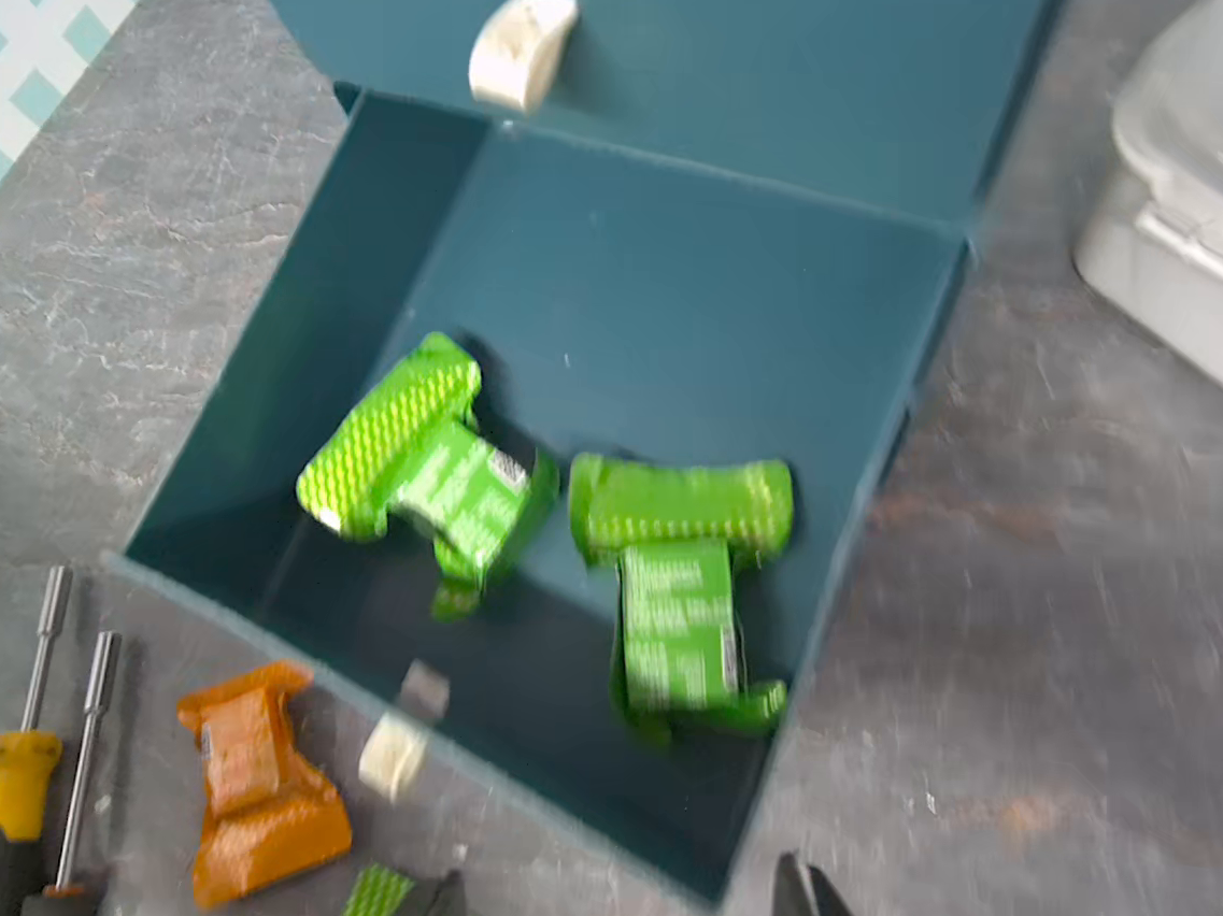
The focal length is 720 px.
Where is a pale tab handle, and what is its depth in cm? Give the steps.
Location: (512, 65)
Edges: (482, 31), (558, 60)
Apparent span = √((558 − 482)² + (60 − 31)²) = 81 px
Actual span ≈ 1.6 cm
Distance = focal length × actual span ÷ apparent span = 720 × 1.6 ÷ 81 = 14.2 cm
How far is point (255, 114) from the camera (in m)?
0.457
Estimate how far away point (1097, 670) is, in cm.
26.0
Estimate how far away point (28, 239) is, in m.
0.463
